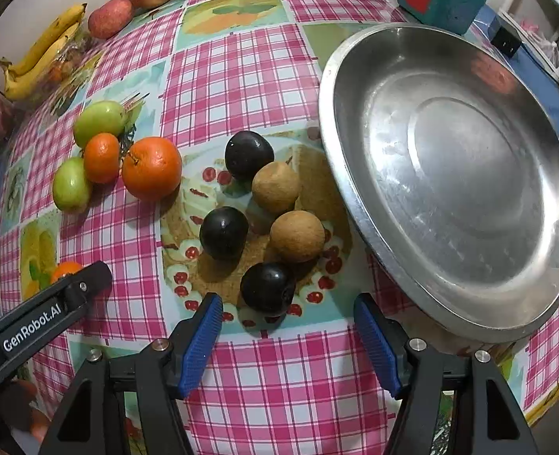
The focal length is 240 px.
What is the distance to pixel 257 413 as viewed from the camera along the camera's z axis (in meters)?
0.109

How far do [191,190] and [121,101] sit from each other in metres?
0.142

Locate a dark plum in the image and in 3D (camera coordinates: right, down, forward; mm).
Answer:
(268,286), at (-5, 27, 107)

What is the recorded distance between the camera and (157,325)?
5.08 inches

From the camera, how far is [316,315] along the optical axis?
0.122 m

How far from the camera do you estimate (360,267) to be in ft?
0.407

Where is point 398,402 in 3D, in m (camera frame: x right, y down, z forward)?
(0.067, 0.100, 0.098)

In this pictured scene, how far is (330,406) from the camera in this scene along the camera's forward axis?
0.105 m

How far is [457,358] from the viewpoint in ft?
0.193

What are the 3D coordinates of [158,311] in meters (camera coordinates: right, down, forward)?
(-0.076, 0.052, 0.131)

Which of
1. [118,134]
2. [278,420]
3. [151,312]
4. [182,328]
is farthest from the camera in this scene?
[118,134]

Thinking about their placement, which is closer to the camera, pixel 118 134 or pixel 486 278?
pixel 486 278

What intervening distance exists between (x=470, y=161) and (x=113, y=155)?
25.3 centimetres

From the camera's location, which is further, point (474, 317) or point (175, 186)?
point (175, 186)

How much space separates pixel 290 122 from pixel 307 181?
43 millimetres

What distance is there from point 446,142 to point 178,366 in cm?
19.5

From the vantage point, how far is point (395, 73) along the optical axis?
0.140 m

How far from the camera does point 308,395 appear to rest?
0.359ft
